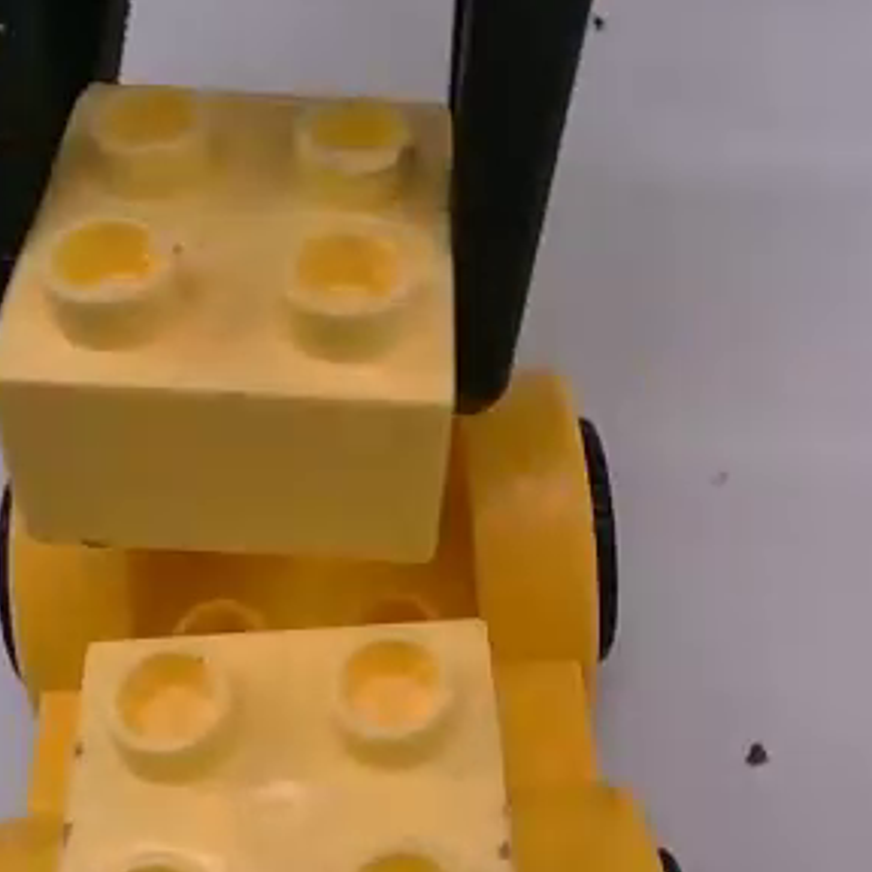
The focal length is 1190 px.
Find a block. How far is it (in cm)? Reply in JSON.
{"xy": [219, 361], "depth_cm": 8.0}
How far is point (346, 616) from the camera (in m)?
0.11
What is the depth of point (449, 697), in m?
0.09
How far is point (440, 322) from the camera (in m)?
0.08
